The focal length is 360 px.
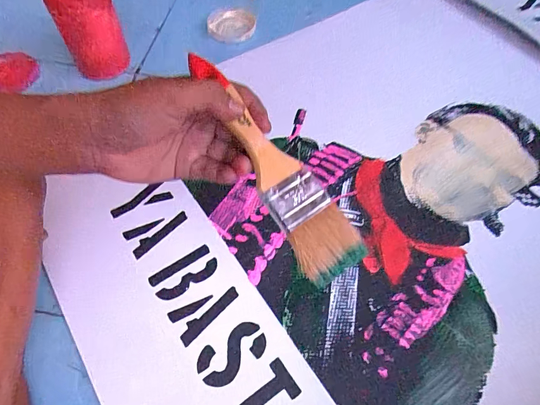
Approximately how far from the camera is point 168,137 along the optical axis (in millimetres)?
241

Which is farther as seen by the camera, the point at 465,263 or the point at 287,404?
the point at 465,263

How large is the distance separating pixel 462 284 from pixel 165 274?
1.175 ft

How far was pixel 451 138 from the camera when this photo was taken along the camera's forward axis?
1.775 ft

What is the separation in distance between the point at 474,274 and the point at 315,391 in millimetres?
241

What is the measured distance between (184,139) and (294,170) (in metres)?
0.08

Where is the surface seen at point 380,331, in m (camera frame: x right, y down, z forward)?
(0.125, 0.146, 0.405)

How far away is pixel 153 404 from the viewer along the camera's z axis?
36.4 cm

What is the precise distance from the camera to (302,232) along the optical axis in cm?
22.3

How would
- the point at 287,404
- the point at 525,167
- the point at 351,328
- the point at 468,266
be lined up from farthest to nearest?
the point at 525,167 > the point at 468,266 > the point at 351,328 > the point at 287,404

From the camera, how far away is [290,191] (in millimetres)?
229

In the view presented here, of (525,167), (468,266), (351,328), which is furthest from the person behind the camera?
(525,167)

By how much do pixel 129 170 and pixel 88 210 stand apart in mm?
251

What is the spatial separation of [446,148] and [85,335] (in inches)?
21.02

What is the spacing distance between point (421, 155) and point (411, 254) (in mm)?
154

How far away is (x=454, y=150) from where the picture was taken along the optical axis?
1.741 feet

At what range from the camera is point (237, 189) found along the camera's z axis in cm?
48.4

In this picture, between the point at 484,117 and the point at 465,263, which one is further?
the point at 484,117

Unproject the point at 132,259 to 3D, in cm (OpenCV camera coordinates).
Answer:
(-17.0, 7.1, 43.8)

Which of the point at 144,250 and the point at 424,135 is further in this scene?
the point at 424,135

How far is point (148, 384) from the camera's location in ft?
1.22

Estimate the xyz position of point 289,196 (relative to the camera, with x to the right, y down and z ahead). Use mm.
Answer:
(13, -4, 228)

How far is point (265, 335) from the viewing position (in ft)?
1.31
